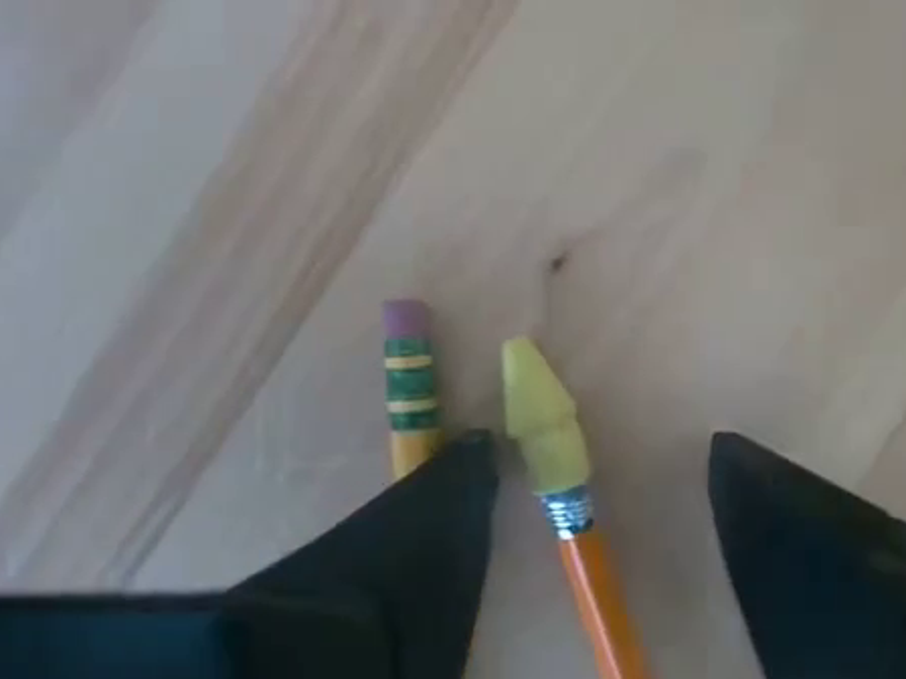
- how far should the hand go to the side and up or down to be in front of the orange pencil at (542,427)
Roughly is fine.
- Jog 1 cm to the left and 1 cm up.
